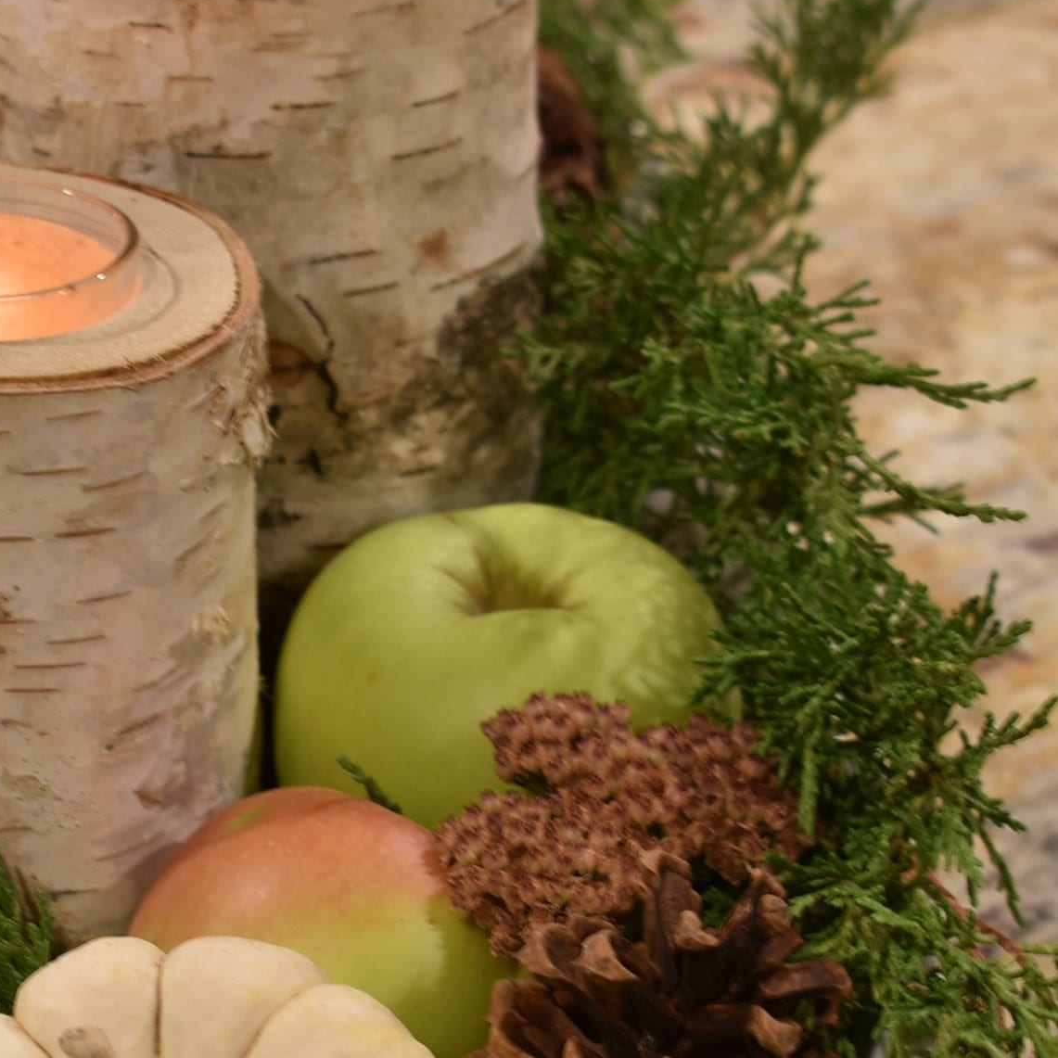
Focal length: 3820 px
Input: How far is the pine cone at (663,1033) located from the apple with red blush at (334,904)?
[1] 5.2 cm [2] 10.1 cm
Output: [1]
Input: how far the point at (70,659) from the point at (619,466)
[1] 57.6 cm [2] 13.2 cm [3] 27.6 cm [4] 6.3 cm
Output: [2]
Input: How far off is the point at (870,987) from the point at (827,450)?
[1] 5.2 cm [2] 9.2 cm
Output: [2]
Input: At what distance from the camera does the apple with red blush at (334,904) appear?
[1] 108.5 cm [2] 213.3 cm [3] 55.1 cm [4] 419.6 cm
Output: [3]
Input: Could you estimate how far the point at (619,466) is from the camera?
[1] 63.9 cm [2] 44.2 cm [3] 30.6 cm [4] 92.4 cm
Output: [1]
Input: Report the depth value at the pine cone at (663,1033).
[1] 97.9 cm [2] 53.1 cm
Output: [2]
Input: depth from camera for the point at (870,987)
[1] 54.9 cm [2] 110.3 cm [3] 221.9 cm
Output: [1]
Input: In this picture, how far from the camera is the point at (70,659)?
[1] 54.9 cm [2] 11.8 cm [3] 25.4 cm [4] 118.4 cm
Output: [1]
